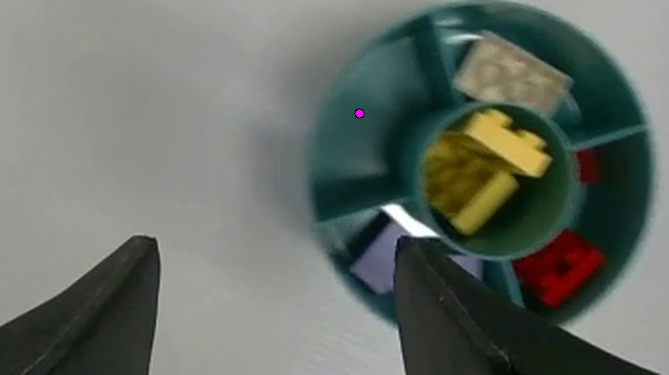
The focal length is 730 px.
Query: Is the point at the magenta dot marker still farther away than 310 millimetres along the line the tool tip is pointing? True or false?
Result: False
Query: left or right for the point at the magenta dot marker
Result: right
